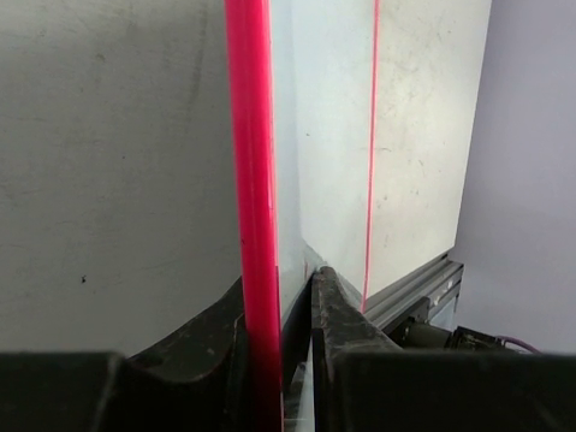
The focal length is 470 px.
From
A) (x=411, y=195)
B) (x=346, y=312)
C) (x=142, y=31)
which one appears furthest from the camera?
(x=411, y=195)

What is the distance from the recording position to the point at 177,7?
0.224 m

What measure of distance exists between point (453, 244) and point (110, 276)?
658mm

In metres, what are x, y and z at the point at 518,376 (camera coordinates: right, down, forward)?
(0.016, 0.011, 0.032)

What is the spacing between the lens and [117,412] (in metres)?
0.039

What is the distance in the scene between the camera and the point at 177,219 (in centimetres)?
24.8

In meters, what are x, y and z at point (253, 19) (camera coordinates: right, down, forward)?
(-0.005, -0.029, 0.071)

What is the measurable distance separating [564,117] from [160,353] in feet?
2.615

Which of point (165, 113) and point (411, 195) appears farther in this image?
point (411, 195)

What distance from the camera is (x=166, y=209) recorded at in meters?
0.241

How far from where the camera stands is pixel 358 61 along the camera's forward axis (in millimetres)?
380

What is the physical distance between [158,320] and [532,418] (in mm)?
237

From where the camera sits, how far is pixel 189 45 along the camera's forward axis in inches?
9.18

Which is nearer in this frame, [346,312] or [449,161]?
[346,312]

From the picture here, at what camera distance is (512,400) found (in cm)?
3.1

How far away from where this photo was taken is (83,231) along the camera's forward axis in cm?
20.4

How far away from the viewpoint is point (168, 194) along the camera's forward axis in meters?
0.240

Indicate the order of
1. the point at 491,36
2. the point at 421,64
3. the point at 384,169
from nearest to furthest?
the point at 384,169
the point at 421,64
the point at 491,36

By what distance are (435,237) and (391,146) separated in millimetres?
248

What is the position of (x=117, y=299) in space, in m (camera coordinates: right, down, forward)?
(-0.080, 0.039, 0.225)

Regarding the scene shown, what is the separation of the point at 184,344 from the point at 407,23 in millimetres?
439

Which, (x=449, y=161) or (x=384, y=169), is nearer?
(x=384, y=169)

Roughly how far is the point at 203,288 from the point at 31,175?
119mm
